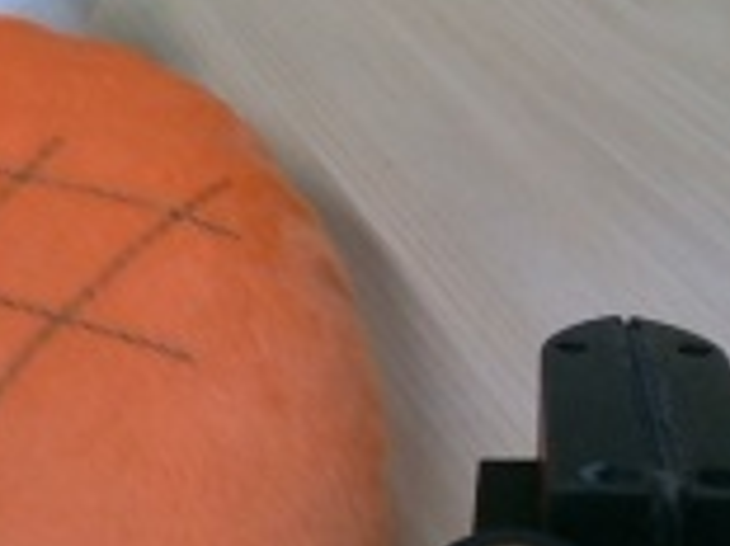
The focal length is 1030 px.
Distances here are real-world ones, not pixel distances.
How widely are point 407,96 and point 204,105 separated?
60mm

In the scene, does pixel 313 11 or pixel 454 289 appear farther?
pixel 313 11

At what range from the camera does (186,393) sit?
0.14 meters

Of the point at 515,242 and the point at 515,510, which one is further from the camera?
the point at 515,242

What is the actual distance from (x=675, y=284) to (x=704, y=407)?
3.83 inches

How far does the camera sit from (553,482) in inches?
3.01

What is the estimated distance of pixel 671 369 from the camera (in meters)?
0.10

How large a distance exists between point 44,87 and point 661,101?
114 millimetres

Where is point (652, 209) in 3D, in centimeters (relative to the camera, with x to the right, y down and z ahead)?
(5.4, -1.2, 18.8)

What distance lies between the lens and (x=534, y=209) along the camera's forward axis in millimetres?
194

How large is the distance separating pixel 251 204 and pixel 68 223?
0.082 feet

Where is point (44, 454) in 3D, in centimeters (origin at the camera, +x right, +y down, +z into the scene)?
(-3.9, 2.3, 13.5)

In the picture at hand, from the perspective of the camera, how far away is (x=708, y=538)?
7.3cm

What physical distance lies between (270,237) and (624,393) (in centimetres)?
7.4

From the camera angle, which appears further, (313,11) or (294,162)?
(313,11)

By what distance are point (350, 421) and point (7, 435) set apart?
43 millimetres

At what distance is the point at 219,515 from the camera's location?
12.9cm

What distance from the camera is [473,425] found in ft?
0.57

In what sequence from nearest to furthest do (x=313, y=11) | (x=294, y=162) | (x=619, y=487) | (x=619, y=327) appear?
(x=619, y=487) < (x=619, y=327) < (x=294, y=162) < (x=313, y=11)

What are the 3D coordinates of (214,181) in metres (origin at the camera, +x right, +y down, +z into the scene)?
(-0.021, -0.013, 0.155)

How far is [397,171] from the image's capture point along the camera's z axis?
20.6cm

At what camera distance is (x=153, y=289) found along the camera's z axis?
0.472ft

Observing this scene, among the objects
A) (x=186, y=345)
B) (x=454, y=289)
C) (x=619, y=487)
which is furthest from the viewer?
(x=454, y=289)
